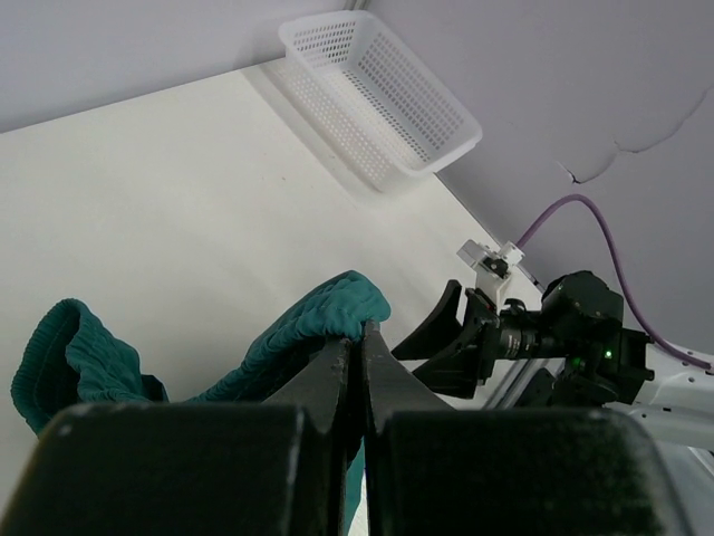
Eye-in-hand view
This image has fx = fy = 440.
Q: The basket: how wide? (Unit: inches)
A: 13.9
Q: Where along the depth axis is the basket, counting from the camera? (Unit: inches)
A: 35.4
